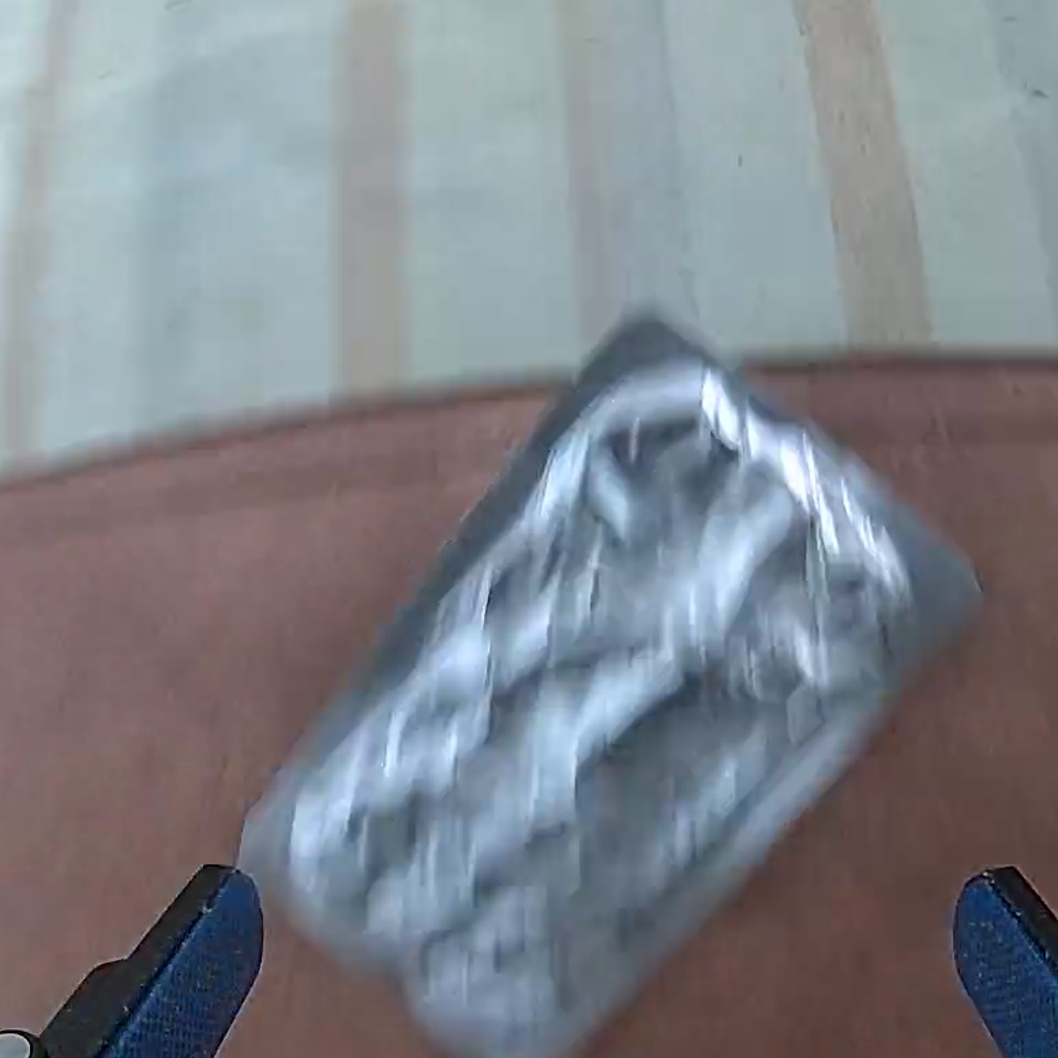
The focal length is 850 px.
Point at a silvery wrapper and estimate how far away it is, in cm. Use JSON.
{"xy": [676, 615], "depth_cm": 11.3}
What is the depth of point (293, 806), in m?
0.126
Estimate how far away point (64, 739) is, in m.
0.135
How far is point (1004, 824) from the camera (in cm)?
11.6
